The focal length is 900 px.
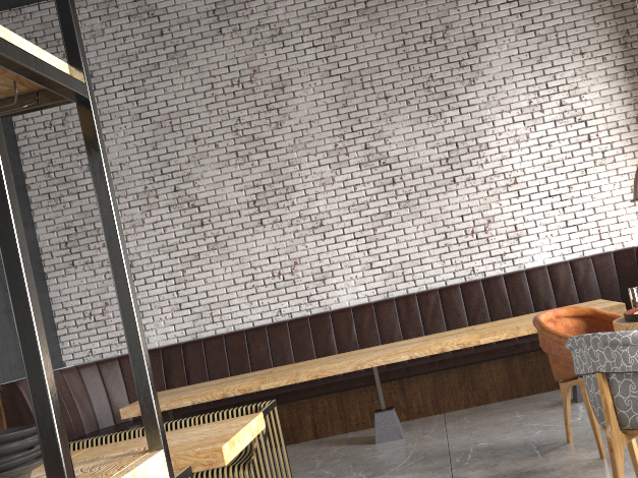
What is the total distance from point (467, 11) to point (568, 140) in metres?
1.70

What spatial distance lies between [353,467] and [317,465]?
484 millimetres

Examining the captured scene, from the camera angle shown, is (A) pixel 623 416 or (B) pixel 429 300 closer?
(A) pixel 623 416

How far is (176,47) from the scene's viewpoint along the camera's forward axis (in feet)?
31.9

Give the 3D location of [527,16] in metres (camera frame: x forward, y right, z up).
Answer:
(9.30, 2.16, 2.30)

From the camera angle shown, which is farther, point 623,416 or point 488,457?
point 488,457

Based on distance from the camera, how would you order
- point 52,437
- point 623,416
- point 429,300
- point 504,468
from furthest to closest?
point 429,300
point 504,468
point 623,416
point 52,437

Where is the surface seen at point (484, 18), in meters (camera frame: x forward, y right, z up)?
(9.35, 1.72, 2.29)

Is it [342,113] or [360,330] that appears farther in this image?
[342,113]

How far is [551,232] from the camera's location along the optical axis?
9193mm

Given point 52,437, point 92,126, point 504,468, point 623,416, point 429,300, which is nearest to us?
point 52,437

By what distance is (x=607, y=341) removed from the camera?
386 centimetres

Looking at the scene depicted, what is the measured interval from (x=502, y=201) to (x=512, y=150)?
548mm

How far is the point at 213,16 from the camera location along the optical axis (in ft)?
31.8

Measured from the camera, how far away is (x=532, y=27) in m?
9.28

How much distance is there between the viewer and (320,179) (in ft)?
31.2

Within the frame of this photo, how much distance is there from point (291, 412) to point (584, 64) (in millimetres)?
4617

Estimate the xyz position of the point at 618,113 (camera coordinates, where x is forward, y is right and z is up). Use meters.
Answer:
(9.16, 3.08, 1.30)

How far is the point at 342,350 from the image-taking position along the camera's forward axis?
29.1 ft

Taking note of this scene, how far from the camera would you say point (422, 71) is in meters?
9.40

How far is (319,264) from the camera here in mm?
9465

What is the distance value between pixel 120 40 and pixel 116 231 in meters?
7.95

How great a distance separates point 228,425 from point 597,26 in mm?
6412
